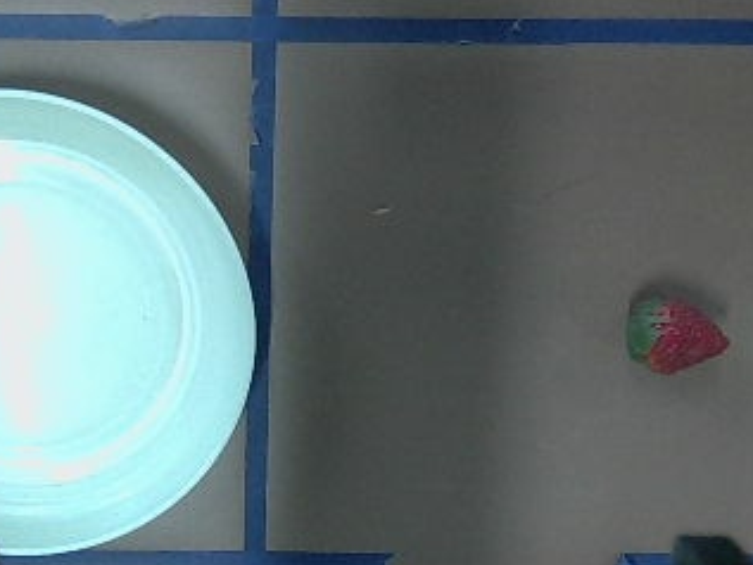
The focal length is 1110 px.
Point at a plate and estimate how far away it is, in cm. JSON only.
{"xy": [13, 305], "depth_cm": 46.6}
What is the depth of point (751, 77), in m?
0.446
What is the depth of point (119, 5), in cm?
43.7
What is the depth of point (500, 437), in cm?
49.1
